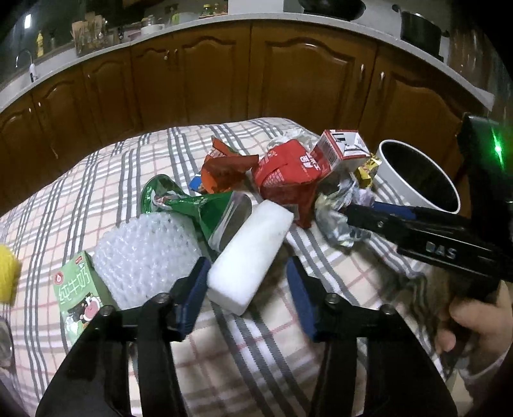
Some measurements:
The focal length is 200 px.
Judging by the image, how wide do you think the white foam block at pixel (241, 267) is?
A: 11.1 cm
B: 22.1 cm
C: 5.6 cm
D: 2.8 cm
D

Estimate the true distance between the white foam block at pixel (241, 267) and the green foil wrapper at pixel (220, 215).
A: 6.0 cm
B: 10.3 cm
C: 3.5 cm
C

